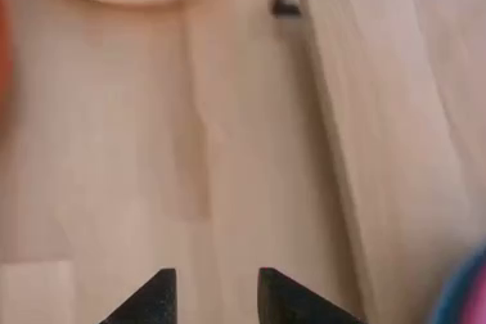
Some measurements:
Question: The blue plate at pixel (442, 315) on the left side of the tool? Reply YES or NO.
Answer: NO

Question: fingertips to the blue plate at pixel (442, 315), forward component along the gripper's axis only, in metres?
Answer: around 0.084 metres

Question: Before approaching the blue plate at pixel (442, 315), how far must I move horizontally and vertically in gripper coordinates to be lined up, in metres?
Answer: right by 0.122 metres, down by 0.068 metres

